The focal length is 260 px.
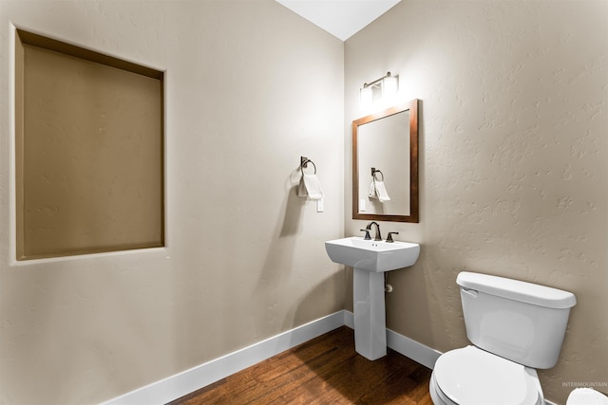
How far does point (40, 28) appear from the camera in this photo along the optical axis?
3.84 feet

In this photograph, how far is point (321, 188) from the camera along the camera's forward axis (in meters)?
2.14

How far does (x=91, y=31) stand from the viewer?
128 centimetres

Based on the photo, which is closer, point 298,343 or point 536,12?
point 536,12

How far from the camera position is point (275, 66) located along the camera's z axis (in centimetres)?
195

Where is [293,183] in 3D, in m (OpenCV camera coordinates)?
(-0.09, -0.15, 2.04)

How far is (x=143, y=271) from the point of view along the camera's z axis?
1.42m

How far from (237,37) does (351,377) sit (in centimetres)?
235

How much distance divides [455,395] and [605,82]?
4.78 feet

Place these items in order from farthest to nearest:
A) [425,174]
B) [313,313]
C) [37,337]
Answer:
[313,313] > [425,174] > [37,337]

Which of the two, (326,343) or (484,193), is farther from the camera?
(326,343)

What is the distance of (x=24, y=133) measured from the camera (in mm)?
1196

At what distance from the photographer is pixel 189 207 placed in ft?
5.14

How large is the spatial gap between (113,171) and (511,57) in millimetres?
2219

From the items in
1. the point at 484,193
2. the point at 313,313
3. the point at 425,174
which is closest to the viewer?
the point at 484,193

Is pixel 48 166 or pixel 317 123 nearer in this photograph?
pixel 48 166

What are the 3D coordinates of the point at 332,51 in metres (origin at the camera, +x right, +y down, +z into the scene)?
(0.26, -1.33, 2.31)

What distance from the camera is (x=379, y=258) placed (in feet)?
5.27

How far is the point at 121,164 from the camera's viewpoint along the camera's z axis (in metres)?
1.43

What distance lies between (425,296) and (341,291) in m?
0.78

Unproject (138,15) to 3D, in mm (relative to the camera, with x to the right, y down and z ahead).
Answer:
(-884, -998, 1398)

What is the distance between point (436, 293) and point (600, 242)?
840 mm

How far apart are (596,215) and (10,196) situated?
255cm
